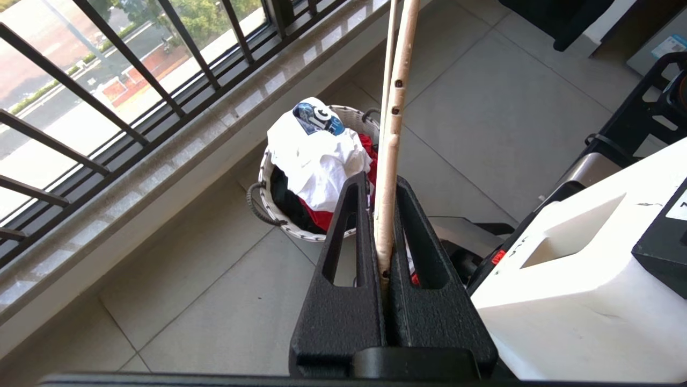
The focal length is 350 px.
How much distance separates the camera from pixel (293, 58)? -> 1088 millimetres
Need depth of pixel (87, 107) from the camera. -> 805 millimetres
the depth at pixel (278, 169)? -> 964 millimetres
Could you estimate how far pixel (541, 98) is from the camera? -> 1325 millimetres
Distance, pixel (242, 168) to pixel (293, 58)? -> 417 millimetres
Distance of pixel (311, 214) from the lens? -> 905 millimetres
